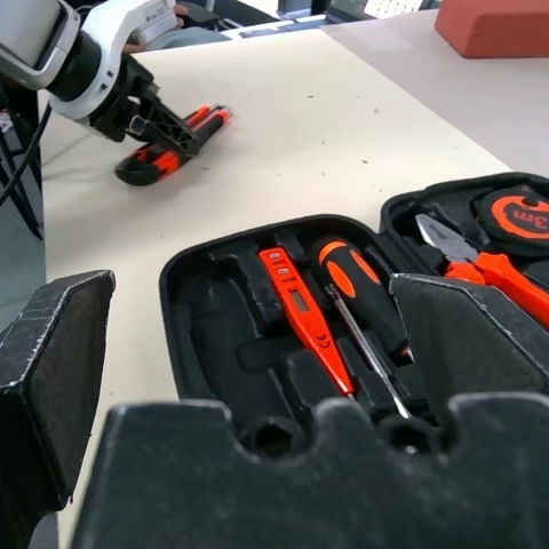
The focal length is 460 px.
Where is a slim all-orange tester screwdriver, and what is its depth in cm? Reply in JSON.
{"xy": [291, 301], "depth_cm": 25.7}
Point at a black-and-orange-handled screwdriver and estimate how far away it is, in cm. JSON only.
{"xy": [360, 286], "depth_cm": 26.0}
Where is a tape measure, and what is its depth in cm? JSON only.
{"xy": [526, 214], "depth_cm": 29.2}
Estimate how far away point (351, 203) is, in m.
0.351
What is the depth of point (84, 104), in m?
0.318
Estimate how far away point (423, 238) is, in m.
0.293
